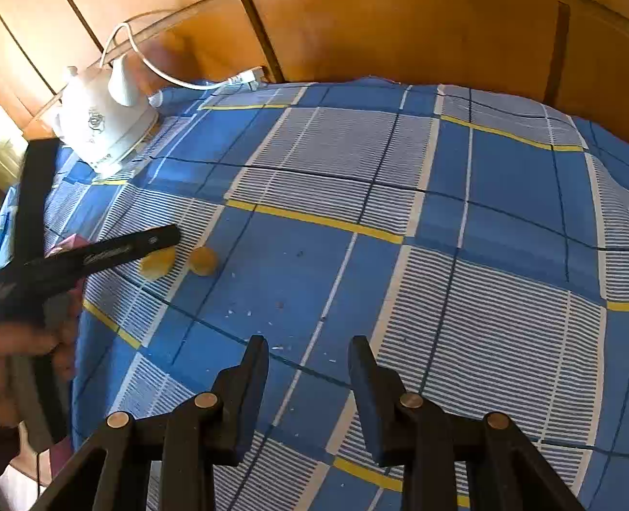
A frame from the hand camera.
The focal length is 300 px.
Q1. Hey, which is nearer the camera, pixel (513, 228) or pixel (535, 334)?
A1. Pixel (535, 334).

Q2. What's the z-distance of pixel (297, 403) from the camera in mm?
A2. Around 170 mm.

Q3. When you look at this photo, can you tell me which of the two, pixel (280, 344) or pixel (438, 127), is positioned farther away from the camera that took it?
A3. Pixel (438, 127).

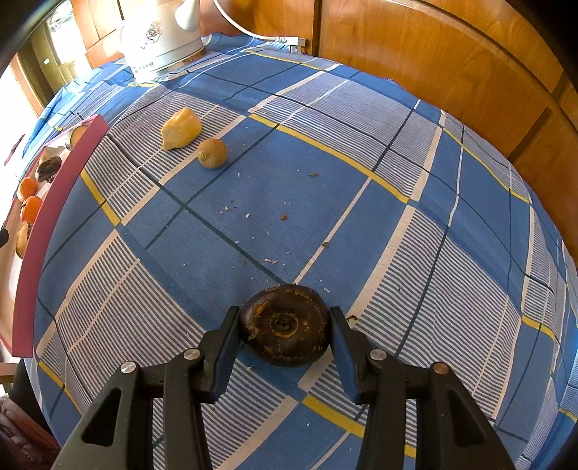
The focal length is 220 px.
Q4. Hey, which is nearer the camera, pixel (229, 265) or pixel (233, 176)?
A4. Pixel (229, 265).

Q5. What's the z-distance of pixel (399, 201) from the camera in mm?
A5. Around 151 mm.

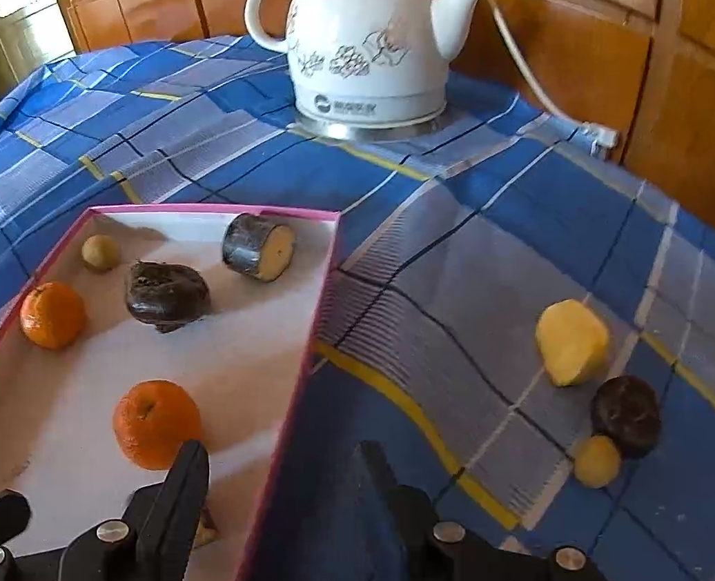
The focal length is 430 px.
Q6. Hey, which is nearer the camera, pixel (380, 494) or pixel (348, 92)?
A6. Pixel (380, 494).

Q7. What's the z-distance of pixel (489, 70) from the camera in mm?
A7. Around 442 mm.

